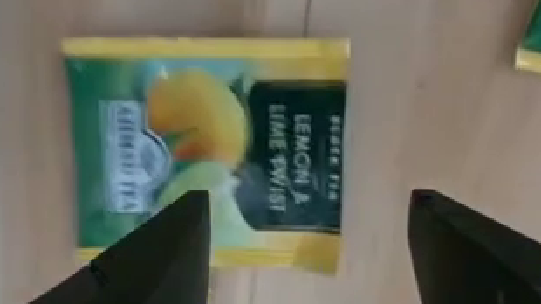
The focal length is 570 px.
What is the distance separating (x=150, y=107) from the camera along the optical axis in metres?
0.151

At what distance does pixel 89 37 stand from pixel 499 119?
113 mm

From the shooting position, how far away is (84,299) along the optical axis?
6.5cm

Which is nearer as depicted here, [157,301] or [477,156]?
[157,301]

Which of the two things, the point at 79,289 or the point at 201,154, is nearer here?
the point at 79,289

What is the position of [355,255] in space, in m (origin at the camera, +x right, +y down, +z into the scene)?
(0.025, 0.030, 0.167)

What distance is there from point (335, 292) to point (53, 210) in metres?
0.085

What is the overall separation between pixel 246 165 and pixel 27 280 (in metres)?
0.075

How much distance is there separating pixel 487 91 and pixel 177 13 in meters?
0.087

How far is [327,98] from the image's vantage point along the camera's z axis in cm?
15.2

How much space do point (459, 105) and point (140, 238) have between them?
104 millimetres

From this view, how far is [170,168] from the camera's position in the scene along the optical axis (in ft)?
0.510

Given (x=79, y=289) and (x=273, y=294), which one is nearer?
(x=79, y=289)

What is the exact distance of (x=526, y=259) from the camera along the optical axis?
0.077 m

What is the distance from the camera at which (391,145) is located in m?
0.158

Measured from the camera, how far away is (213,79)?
15.0cm

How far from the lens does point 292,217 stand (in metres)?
0.161

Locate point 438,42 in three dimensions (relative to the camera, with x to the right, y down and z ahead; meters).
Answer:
(0.045, -0.029, 0.151)

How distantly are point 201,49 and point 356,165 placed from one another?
0.175 feet

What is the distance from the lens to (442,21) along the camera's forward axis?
0.491ft

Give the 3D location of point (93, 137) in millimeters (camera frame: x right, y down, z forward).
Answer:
(-48, -4, 154)
